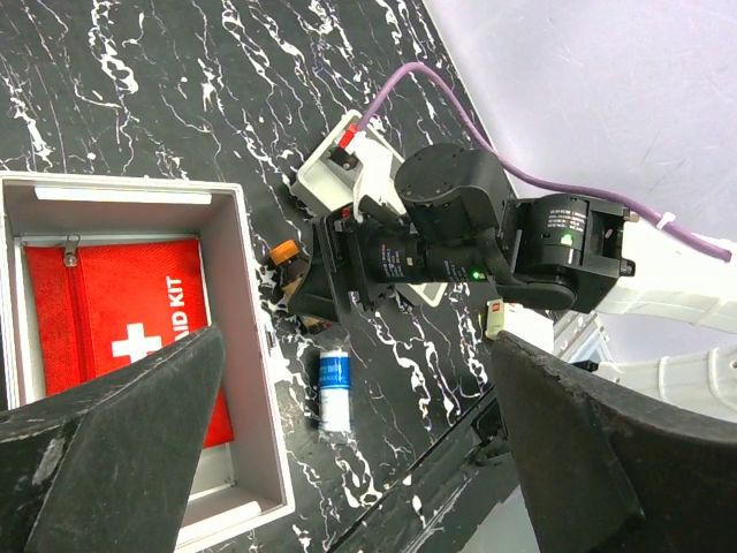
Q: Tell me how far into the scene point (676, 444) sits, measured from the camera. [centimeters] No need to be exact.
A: 6 centimeters
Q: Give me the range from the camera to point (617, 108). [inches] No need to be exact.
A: 26 inches
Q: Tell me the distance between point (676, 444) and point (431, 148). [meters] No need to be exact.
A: 0.28 meters
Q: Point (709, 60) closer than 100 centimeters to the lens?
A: yes
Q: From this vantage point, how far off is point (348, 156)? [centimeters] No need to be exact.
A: 39 centimeters
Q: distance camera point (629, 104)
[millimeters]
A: 648 millimeters
